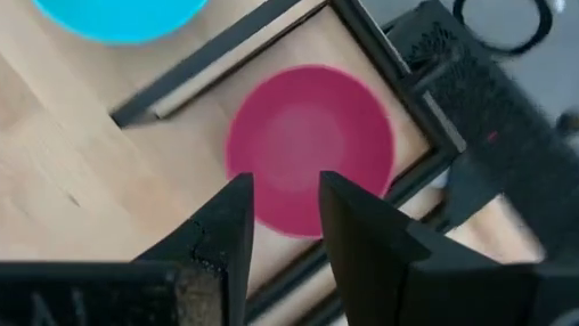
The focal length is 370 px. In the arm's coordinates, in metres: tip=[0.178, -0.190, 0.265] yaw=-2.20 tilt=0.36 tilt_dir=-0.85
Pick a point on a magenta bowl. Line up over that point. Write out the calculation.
Magenta bowl: pixel (310, 147)
Going straight down, the gripper lands at: (240, 141)
Offset right in the picture ~ 0.068 m
Offset up in the picture ~ -0.006 m
Picture right, in the arm's axes = (cos(yaw), sin(yaw)) = (cos(-2.20), sin(-2.20)) = (-0.589, -0.808)
Picture up, in the arm's axes = (-sin(yaw), cos(yaw)) = (0.808, -0.589)
Move = offset right * picture right + offset up * picture up = 0.068 * (-0.589, -0.808) + (-0.006) * (0.808, -0.589) = (-0.045, -0.051) m
Goal = tip + move = (0.178, -0.190) + (-0.045, -0.051) = (0.133, -0.241) m
Distance to move = sqrt((-0.045)**2 + (-0.051)**2) = 0.068 m
Already lined up (within 0.02 m)? 0.068 >= 0.02, so no
